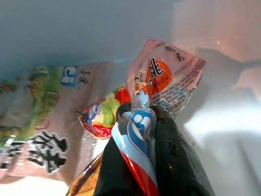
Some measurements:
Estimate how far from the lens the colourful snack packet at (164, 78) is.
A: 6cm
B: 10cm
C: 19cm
B
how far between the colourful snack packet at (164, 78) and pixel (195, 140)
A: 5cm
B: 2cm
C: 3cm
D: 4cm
A
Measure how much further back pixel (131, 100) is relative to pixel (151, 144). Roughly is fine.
3cm.
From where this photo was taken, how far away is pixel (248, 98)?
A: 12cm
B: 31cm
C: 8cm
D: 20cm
A
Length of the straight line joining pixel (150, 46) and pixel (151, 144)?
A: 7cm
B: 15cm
A
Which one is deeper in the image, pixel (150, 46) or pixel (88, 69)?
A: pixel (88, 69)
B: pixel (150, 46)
A
